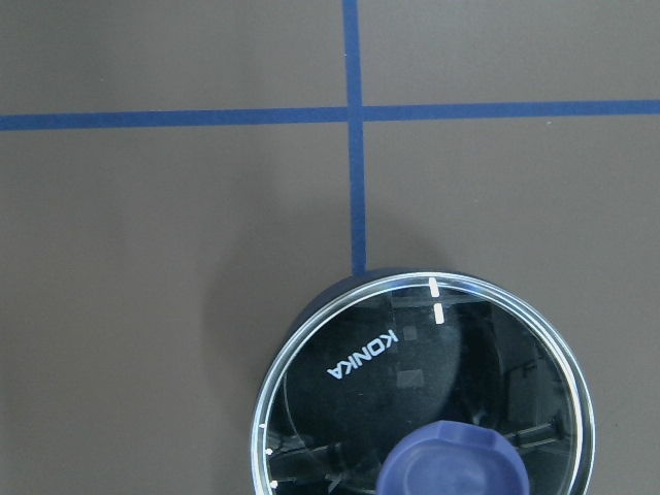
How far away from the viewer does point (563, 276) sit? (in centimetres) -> 33.7 centimetres
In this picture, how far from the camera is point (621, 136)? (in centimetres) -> 33.5 centimetres
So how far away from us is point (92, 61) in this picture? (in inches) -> 12.4 inches
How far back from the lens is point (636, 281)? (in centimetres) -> 34.0 centimetres
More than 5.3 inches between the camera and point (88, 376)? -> yes
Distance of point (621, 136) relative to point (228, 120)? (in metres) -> 0.273 metres
